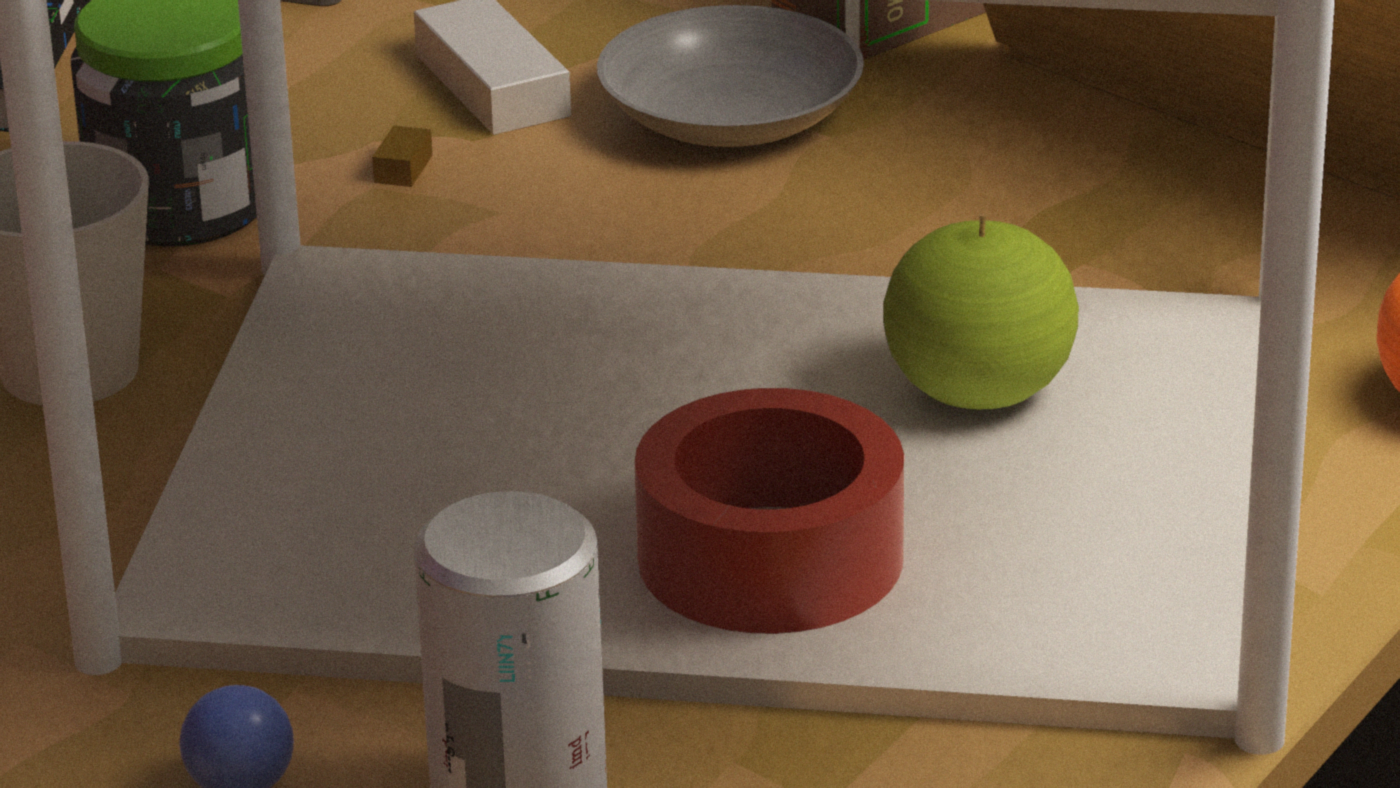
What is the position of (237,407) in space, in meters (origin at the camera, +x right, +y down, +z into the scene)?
(-0.200, 0.006, 1.751)

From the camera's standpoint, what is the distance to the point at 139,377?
180.0 cm

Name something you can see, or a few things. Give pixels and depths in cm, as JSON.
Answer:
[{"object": "jar", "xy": [170, 109], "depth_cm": 185.7}]

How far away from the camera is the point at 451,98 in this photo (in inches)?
79.70

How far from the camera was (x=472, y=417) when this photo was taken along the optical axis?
1.740 metres

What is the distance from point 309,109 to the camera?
6.618 feet

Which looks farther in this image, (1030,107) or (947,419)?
(1030,107)

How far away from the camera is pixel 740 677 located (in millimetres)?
1572

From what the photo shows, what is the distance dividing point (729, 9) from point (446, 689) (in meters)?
0.653

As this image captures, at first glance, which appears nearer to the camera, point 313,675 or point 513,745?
point 513,745

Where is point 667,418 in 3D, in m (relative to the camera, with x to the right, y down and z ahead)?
(-0.013, 0.010, 1.645)

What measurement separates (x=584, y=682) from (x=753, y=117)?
574mm

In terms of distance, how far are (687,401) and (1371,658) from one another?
0.324m

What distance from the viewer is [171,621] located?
1613mm

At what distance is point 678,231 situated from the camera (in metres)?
1.903

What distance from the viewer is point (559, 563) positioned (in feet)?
4.745

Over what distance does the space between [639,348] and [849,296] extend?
4.05 inches

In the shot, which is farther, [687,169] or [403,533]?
[687,169]
